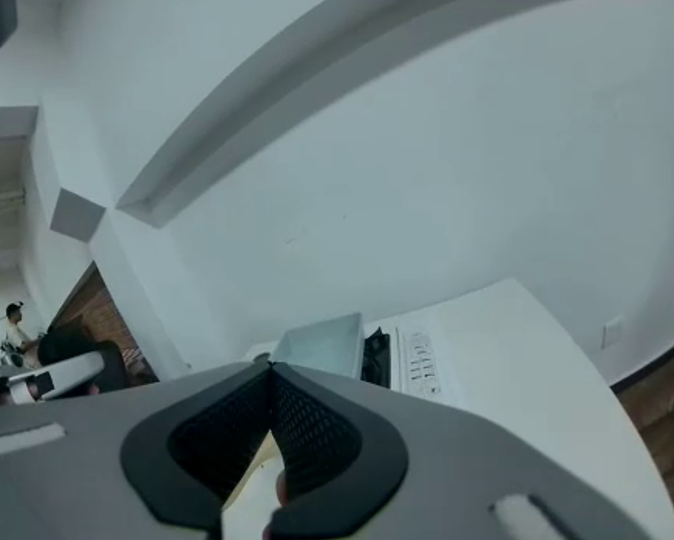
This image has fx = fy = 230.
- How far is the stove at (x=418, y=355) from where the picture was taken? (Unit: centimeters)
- Approx. 35.9 cm.
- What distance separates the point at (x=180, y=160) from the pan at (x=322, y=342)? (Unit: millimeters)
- Approx. 752 mm.
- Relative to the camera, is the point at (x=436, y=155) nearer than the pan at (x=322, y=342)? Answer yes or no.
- No.
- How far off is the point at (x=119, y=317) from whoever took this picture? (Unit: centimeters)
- Approx. 130.3 cm.
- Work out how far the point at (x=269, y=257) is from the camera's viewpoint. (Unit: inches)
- Approx. 29.0 in.
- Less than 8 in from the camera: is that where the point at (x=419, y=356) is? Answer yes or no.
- No.
